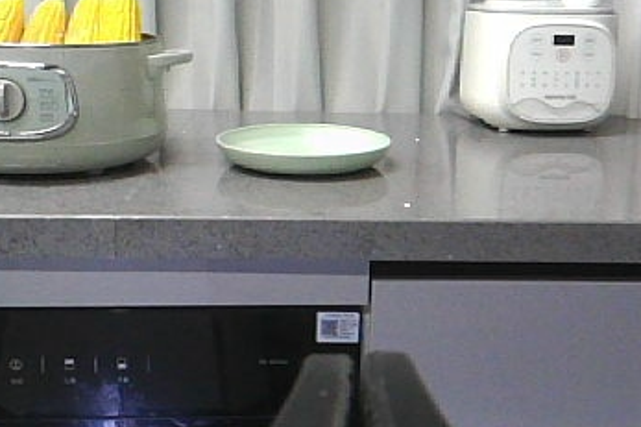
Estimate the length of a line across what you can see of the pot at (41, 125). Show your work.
True size ≈ 12.8 cm
Endpoints: (40, 172), (44, 44)
Apparent size = sqrt((44 - 40)^2 + (172 - 44)^2) = 128 px
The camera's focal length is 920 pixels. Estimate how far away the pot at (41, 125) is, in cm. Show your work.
Depth = focal length * true size / apparent size = 920 * 12.8 / 128 = 92.0 cm
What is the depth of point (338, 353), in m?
0.86
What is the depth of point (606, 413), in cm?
88.4
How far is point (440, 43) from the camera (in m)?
1.41
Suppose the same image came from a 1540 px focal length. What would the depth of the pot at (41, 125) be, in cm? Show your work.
Depth = focal length * true size / apparent size = 1540 * 12.8 / 128 = 154.0 cm
